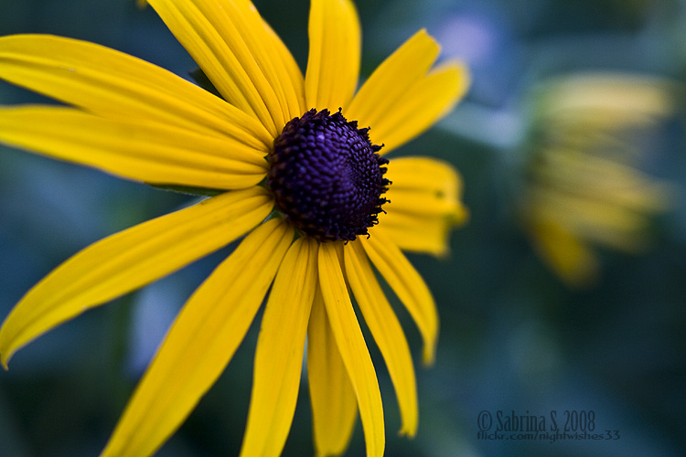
Q: What's the range from the camera to the flower disc florets seen at (327, 176)?
[A] 10 cm [B] 5 cm
A: [A] 10 cm
Q: For this image, determine the depth of the yellow petal seen at (383, 333).
[A] 7 cm [B] 11 cm
A: [B] 11 cm
Q: Depth reading at pixel (151, 27)?
[A] 4 cm [B] 8 cm [C] 15 cm
A: [C] 15 cm
Q: Say the depth of pixel (626, 130).
[A] 10 cm [B] 16 cm
A: [B] 16 cm
Q: What is the distance between the camera and pixel (301, 281)?
[A] 10 cm [B] 14 cm
A: [A] 10 cm
Q: Distance of pixel (261, 375) from camera < 5 cm?
[A] No [B] Yes
A: [A] No
